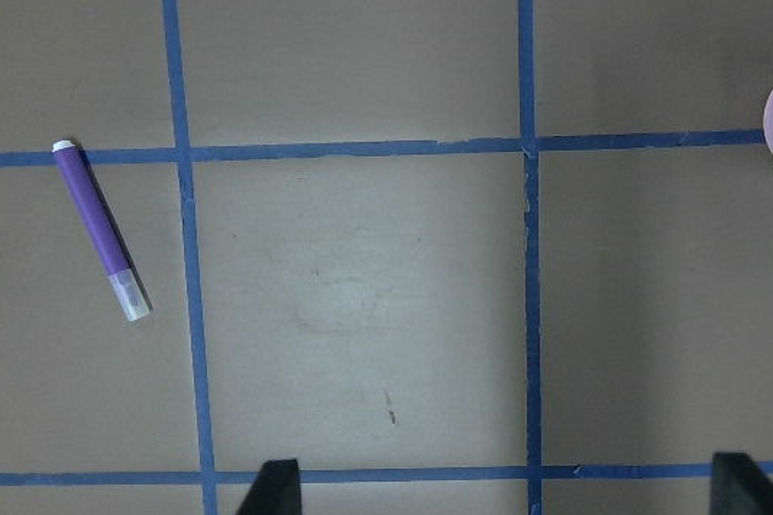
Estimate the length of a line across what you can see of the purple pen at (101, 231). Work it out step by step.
Physical size ≈ 13.6 cm
Endpoints: (60, 140), (140, 317)
Size in pixels = √((140 − 60)² + (317 − 140)²) = 194 px
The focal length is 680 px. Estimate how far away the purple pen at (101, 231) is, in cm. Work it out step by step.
Distance from the camera = focal length × physical size / size in pixels = 680 × 13.6 / 194 = 47.7 cm
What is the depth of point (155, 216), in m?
0.480
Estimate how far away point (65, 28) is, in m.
0.456
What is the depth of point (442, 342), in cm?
49.0
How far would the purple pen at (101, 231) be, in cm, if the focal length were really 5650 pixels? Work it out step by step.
Distance from the camera = focal length × physical size / size in pixels = 5650 × 13.6 / 194 = 396.1 cm
